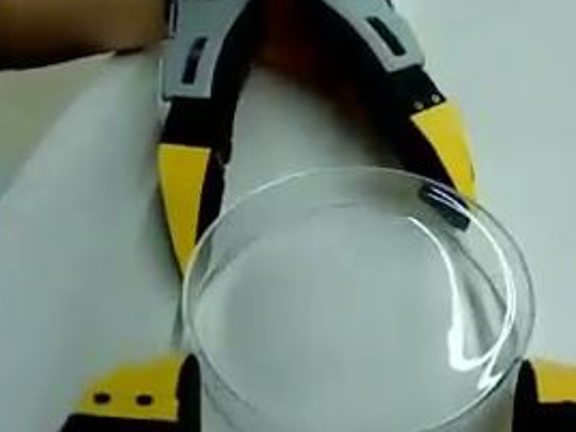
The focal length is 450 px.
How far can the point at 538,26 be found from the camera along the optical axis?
12.68 inches

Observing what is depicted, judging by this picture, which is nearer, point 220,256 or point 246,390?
point 246,390

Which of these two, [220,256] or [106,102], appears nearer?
[220,256]

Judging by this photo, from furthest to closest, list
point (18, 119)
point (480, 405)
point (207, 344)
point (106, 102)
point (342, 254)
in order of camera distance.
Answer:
point (18, 119)
point (106, 102)
point (342, 254)
point (207, 344)
point (480, 405)

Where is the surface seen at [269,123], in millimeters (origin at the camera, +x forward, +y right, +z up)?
(234, -10, 48)

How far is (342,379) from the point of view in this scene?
130 millimetres

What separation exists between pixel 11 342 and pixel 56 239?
5.4 cm

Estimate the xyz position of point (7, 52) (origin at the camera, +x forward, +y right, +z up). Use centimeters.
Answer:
(31.8, -24.6, 12.7)

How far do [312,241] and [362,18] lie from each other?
0.100 meters

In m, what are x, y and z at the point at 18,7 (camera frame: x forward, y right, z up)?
(0.293, -0.226, 0.156)

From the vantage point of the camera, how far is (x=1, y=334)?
14.5 cm

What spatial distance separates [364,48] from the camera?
0.180 m

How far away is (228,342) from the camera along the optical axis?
0.143 metres

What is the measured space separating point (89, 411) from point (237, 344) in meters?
0.071

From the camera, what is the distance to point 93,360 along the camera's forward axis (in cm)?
13.9

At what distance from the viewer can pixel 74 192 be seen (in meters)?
0.204

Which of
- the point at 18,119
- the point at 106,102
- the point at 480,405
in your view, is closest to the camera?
the point at 480,405

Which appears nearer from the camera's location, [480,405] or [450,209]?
[480,405]

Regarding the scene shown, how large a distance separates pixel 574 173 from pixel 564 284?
2.84 inches

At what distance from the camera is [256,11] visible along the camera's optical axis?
0.656 feet

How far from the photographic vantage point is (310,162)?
208 mm

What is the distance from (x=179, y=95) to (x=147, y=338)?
0.090m

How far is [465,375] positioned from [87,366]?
120 millimetres
